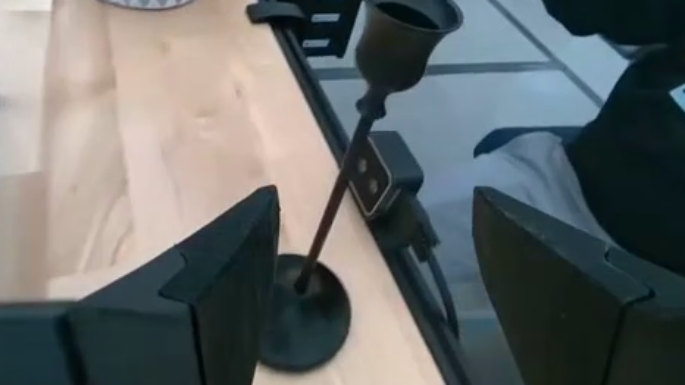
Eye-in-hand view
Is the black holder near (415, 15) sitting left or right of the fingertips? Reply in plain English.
From the hand's current position, the black holder near (415, 15) is to the right.
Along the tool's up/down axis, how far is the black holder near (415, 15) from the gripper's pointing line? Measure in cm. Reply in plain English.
The TCP, moving up or down in the tool frame to center on the black holder near (415, 15), needs to go 3.8 centimeters up.
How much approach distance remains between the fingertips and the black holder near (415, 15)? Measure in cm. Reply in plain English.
The fingertips would draw even with the black holder near (415, 15) after a forward move of 5.7 centimeters.
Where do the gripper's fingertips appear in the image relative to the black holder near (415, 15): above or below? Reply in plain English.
In the image, the gripper's fingertips are below the black holder near (415, 15).
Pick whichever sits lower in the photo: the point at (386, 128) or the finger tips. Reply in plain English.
The finger tips are lower in the photo.
